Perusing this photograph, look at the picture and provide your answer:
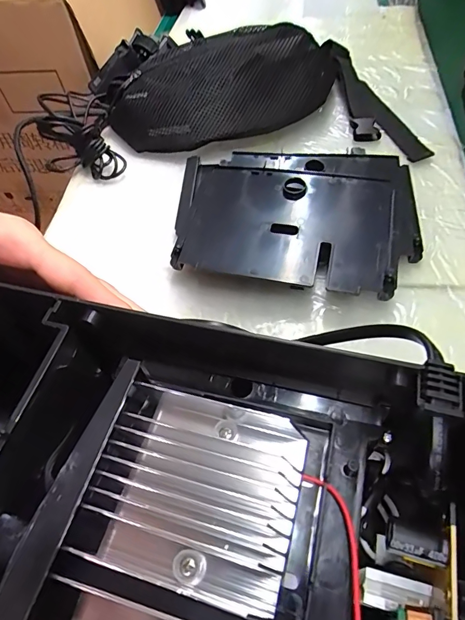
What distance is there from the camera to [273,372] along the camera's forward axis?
0.182 metres

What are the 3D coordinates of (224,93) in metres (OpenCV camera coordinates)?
(-0.009, -0.242, 0.447)

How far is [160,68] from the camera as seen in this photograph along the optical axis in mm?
469

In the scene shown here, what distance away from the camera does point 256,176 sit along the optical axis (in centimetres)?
37.5

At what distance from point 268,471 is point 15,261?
0.157m

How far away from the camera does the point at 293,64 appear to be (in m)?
0.472

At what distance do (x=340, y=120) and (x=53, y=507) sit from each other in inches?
18.88

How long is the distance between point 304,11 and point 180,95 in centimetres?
40.1

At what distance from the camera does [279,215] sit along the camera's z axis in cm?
34.5

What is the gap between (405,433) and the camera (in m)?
0.185

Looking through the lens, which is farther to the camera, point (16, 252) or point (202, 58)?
point (202, 58)

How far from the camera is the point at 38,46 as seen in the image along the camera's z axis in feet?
1.822

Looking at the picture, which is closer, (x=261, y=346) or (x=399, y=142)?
(x=261, y=346)

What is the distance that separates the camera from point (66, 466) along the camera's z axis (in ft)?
0.491

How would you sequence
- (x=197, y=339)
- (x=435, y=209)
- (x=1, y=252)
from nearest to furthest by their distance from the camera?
(x=197, y=339)
(x=1, y=252)
(x=435, y=209)

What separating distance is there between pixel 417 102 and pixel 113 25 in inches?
23.04

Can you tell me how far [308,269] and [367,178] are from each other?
11.5 cm

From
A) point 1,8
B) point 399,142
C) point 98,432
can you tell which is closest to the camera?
point 98,432

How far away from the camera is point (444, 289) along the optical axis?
1.075 ft

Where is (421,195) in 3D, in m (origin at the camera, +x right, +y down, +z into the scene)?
(0.180, -0.109, 0.381)

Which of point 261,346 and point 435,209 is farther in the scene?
point 435,209

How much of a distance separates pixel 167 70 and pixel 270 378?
428 mm

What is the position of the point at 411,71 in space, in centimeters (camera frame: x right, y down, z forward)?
(23.6, -31.3, 52.6)
